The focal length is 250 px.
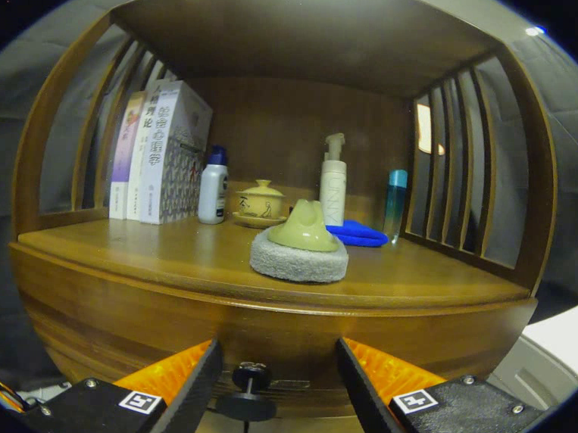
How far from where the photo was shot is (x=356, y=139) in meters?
0.480

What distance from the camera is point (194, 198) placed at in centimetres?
43.7

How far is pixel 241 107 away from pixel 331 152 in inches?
8.61

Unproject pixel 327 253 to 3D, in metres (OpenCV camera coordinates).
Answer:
(0.026, 0.028, 0.164)

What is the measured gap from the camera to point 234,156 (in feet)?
1.546

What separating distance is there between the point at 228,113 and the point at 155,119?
197 millimetres

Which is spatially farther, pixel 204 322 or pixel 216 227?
pixel 216 227

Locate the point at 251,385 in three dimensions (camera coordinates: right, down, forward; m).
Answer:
(-0.021, 0.117, 0.115)

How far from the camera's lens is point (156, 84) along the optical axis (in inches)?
11.80

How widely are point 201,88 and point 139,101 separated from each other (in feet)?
0.663

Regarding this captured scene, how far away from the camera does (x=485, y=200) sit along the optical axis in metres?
0.246

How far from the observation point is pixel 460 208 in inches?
11.83

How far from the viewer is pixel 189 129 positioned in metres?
0.364

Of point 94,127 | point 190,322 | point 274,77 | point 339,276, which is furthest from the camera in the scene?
point 274,77

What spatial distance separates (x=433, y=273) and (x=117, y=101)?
481 millimetres

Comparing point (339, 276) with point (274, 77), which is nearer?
point (339, 276)

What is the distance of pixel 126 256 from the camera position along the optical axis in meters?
0.157

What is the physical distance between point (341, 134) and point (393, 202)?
0.159 m

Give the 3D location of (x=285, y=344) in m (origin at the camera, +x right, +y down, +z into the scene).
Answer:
(-0.001, 0.089, 0.132)

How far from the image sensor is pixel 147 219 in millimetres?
309

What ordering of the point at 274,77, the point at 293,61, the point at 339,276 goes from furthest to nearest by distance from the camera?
1. the point at 274,77
2. the point at 293,61
3. the point at 339,276

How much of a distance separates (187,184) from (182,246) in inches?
8.64

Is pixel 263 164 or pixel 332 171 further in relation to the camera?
pixel 263 164
